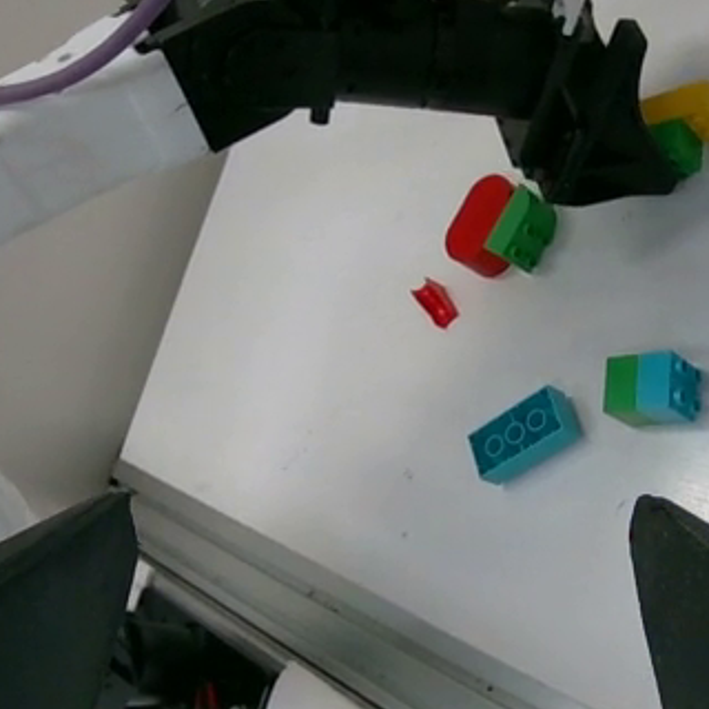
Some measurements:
To set a sponge in the same half of the image as the yellow brick seen at (696, 103), should the robot put it in the left or right half? Answer: right
In the picture, is moving to the green lego seen at (676, 140) from the centre a move towards or away from the right edge? Answer: towards
